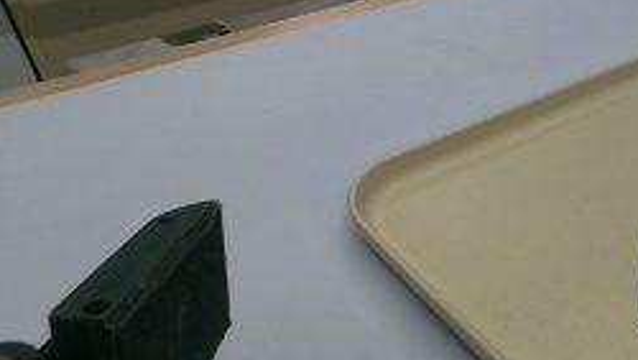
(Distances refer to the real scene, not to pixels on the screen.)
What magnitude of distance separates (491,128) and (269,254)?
4.95 inches

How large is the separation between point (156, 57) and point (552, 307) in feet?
1.344

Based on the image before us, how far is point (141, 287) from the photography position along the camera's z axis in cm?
7.1

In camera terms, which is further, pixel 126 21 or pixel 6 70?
pixel 126 21

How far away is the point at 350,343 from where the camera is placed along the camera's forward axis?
0.183 m

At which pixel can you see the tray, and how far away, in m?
(547, 277), 0.192 m

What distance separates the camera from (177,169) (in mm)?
294

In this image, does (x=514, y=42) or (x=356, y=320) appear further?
(x=514, y=42)

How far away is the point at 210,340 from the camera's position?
0.091 metres

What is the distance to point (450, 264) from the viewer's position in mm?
205

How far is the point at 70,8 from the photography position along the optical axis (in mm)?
1292

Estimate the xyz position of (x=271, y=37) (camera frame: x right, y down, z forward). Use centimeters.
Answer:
(-3.6, -11.2, 44.5)

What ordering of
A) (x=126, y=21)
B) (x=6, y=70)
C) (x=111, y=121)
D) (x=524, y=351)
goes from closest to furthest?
(x=524, y=351) → (x=111, y=121) → (x=6, y=70) → (x=126, y=21)

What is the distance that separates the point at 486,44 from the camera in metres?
0.381

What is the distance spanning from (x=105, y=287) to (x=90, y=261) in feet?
0.600

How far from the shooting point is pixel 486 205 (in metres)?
0.231

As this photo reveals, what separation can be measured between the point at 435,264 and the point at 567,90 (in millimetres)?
143

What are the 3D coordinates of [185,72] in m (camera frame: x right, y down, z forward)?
(-0.093, -0.075, 0.405)
